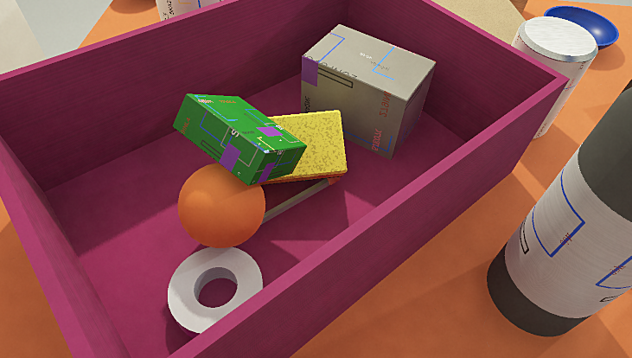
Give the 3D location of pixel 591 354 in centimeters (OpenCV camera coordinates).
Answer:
(21.0, 13.4, 32.0)

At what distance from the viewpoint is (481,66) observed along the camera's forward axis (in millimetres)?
388

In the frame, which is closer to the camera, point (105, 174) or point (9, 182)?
point (9, 182)

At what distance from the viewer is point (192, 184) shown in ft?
1.02

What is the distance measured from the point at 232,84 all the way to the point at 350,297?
0.850 feet

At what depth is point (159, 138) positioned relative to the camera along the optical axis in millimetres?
436

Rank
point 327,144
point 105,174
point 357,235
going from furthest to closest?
point 105,174, point 327,144, point 357,235

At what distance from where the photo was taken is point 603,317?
338 mm

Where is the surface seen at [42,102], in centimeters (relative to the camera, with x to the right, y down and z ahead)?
(-21.4, -6.0, 33.6)

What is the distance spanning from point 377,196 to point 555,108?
8.13 inches

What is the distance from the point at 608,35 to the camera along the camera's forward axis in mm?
573

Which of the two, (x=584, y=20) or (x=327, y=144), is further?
(x=584, y=20)

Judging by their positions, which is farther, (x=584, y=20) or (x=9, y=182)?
(x=584, y=20)

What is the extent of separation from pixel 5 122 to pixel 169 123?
13.7cm

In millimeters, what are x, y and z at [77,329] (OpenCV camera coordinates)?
(-111, 70, 201)

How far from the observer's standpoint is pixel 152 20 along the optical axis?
57.4 centimetres

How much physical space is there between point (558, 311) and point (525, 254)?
0.05 m

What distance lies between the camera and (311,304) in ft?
0.87

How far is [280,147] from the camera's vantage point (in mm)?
308

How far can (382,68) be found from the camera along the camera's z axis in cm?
39.3

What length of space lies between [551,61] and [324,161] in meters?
0.23

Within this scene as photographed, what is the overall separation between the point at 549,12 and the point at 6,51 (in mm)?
880

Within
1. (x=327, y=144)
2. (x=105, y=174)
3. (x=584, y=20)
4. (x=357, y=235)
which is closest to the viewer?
(x=357, y=235)
